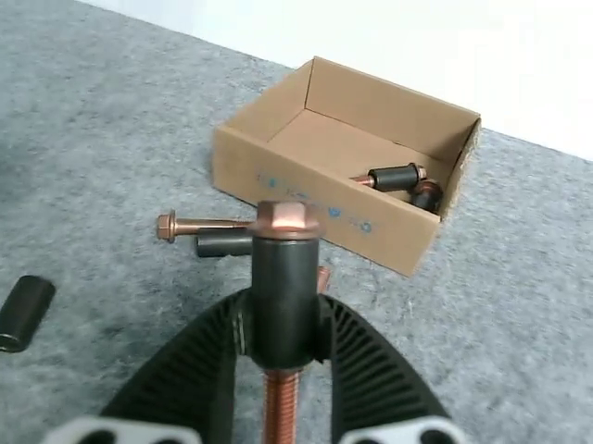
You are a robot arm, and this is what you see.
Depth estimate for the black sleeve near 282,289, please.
around 10.9 cm

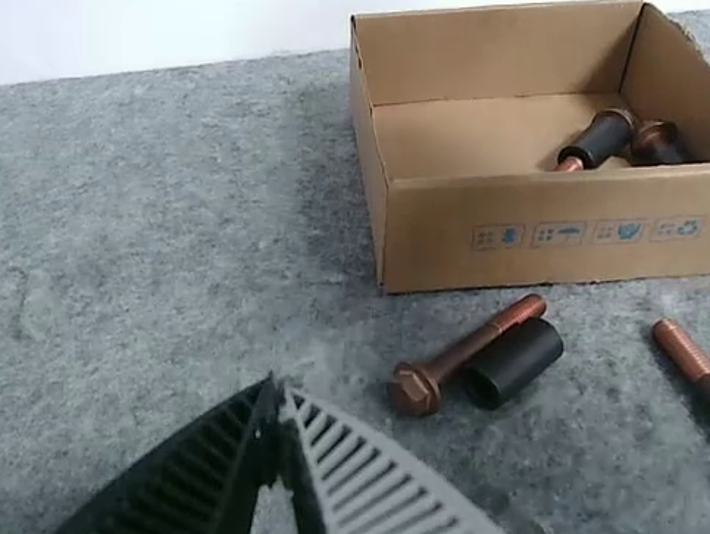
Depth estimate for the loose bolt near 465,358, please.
around 23.0 cm

